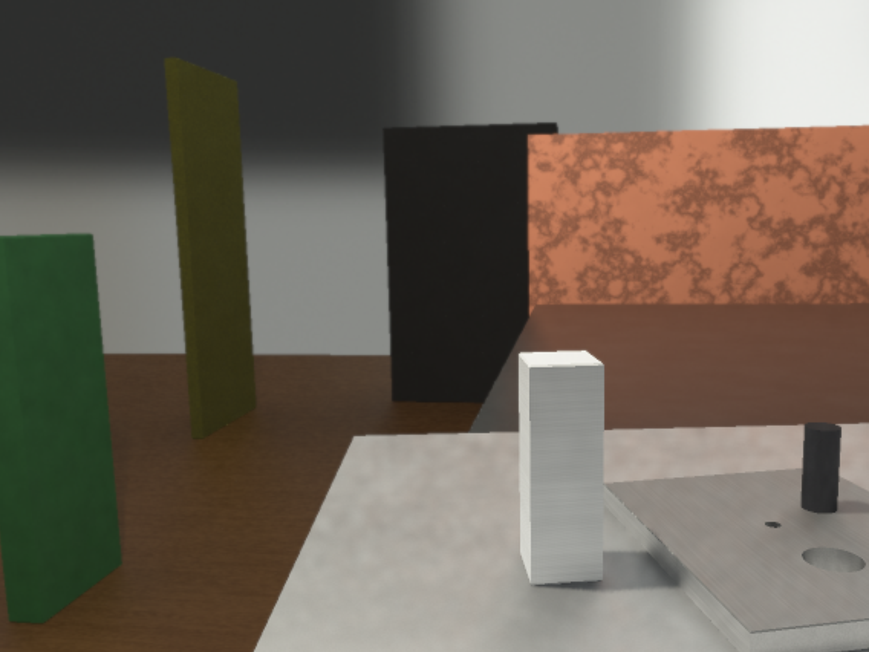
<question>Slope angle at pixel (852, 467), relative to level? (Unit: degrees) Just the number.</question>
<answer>0</answer>
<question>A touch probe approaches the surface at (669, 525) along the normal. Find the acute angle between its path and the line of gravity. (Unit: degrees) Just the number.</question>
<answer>0</answer>
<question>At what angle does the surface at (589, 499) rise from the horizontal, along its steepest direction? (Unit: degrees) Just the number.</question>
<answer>90</answer>
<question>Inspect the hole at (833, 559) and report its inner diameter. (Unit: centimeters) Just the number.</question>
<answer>2.3</answer>
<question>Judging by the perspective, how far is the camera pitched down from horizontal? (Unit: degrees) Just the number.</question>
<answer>8</answer>
